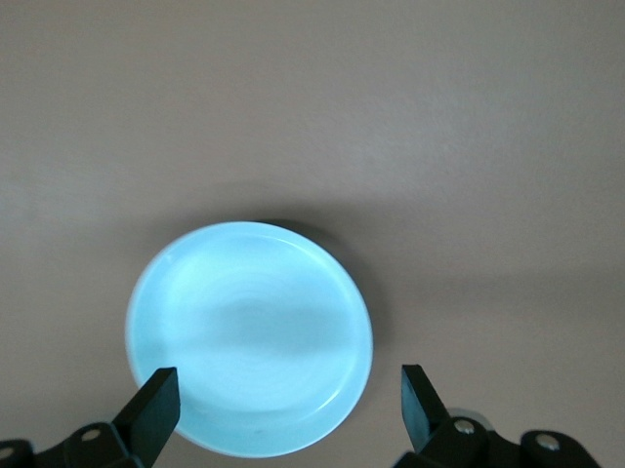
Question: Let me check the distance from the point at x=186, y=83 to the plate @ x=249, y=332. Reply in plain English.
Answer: The segment joining the point at x=186, y=83 and the plate @ x=249, y=332 has a length of 7.8 inches.

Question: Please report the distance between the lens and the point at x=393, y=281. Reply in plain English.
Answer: The depth of the point at x=393, y=281 is 11.4 inches.

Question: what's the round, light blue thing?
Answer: it looks like a shallow plate or dish.

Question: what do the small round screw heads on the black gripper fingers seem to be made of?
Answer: they seem to be made of metal.

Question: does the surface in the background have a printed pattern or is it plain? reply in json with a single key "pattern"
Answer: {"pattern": "plain"}

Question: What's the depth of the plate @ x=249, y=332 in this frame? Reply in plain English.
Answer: From the viewpoint of this photo, the plate @ x=249, y=332 is 12.0 inches away.

